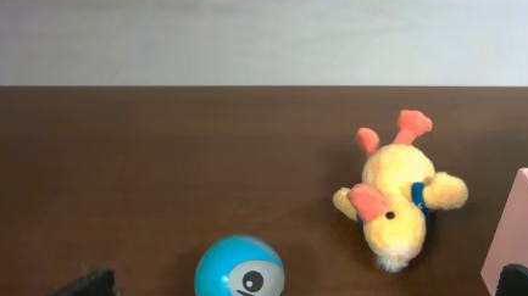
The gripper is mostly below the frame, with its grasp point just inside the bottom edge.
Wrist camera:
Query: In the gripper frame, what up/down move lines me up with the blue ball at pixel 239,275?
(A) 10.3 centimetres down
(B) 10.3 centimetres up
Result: A
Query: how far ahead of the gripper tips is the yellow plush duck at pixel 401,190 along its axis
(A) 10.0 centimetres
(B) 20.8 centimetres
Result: B
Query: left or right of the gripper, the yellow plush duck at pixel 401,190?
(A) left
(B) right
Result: B
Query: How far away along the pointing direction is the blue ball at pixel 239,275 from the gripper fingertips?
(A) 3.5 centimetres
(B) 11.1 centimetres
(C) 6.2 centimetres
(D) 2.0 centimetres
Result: B
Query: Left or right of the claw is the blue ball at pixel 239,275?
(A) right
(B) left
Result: B
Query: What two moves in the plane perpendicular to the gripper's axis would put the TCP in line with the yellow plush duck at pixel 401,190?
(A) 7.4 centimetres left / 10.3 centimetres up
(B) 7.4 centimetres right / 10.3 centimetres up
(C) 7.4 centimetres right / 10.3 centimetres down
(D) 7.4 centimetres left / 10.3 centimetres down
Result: C
